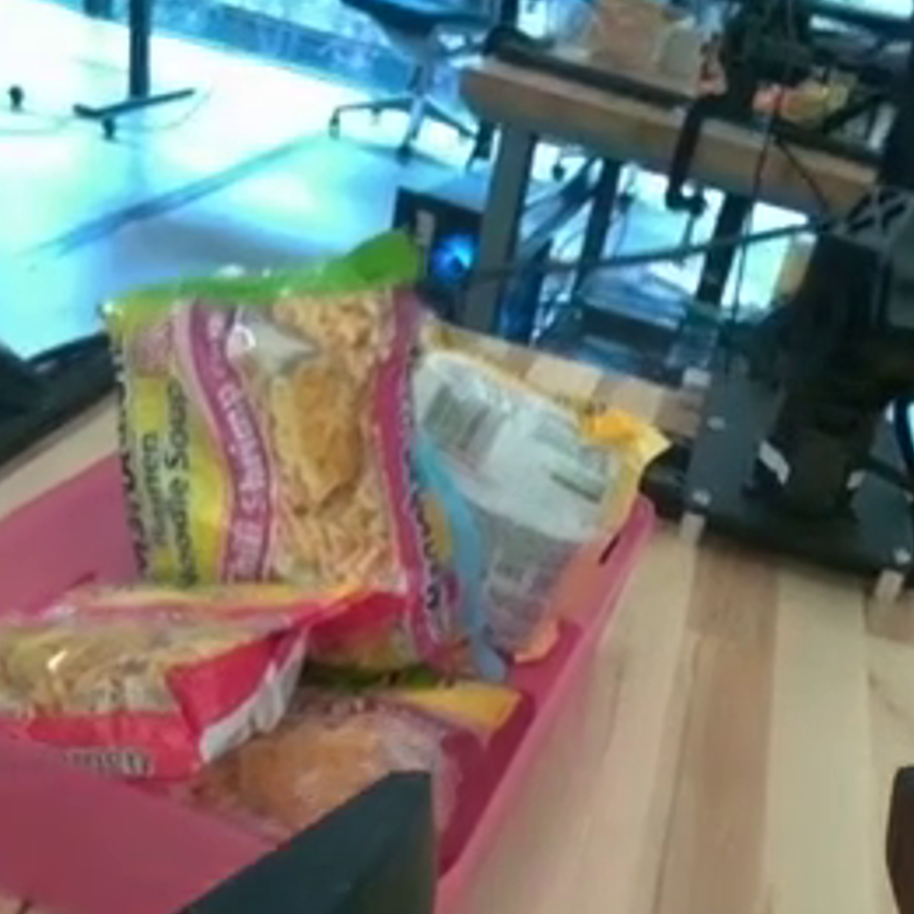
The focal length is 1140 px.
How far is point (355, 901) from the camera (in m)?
0.078
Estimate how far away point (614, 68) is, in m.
1.859
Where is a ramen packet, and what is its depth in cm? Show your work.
Pixel: (285, 478)
Edges: (249, 273), (334, 663)
Size in the image = √((334 − 249)² + (663 − 273)²) = 399 px
Real size ≈ 13.0 cm
Distance = focal length × real size / size in the image = 1140 × 13.0 / 399 = 37.1 cm
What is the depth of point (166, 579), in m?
0.372
